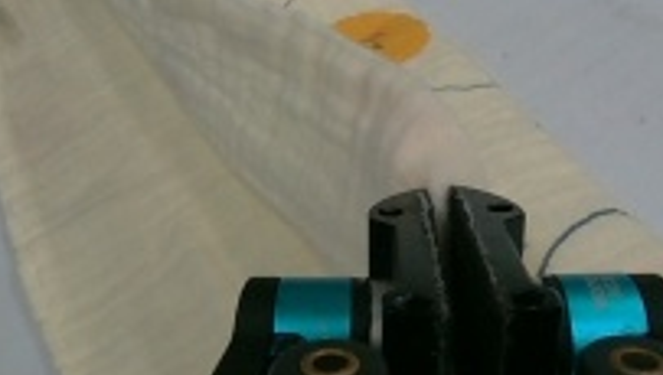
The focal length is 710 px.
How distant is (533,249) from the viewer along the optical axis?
18.3cm

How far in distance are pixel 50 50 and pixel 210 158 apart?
0.343 feet

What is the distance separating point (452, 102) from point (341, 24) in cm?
5.6

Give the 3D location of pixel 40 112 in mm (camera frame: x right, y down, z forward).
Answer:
(-106, -27, 267)

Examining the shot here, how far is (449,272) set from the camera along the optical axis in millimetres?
113

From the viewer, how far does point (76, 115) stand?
0.261m

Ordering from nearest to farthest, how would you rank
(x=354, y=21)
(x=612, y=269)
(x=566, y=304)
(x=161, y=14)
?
1. (x=566, y=304)
2. (x=612, y=269)
3. (x=161, y=14)
4. (x=354, y=21)

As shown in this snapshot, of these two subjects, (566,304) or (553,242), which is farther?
(553,242)

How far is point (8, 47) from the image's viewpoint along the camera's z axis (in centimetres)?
29.9

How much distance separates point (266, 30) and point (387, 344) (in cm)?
13.3

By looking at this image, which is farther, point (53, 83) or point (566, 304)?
point (53, 83)

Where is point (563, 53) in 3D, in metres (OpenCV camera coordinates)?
(0.075, -0.043, 0.227)

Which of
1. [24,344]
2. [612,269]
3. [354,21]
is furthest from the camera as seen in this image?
[354,21]

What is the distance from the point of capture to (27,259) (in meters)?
0.221

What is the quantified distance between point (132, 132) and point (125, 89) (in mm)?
24

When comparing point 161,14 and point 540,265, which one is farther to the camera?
point 161,14

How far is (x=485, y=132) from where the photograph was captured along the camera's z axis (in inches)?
8.38

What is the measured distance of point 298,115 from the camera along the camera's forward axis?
0.629 feet

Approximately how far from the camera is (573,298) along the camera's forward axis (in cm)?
8.1

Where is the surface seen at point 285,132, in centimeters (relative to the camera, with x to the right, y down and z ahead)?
(-1.2, -1.5, 19.6)

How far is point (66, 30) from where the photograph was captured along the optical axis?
298mm

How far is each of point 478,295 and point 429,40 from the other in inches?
6.66

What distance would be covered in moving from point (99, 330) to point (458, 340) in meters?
0.133
